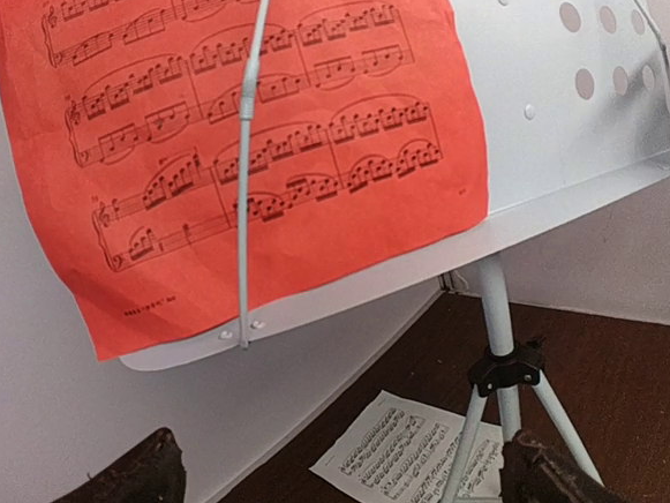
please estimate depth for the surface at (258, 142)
0.153 m
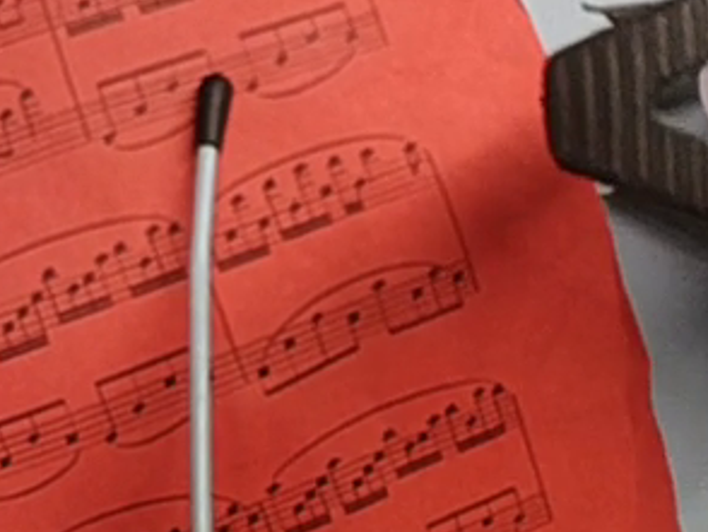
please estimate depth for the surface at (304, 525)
0.135 m
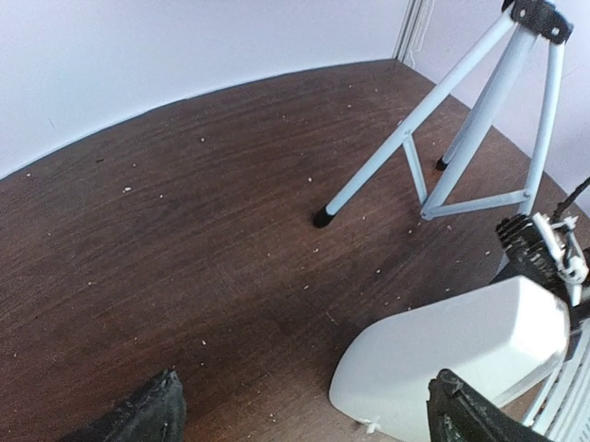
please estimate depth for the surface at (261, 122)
0.487 m
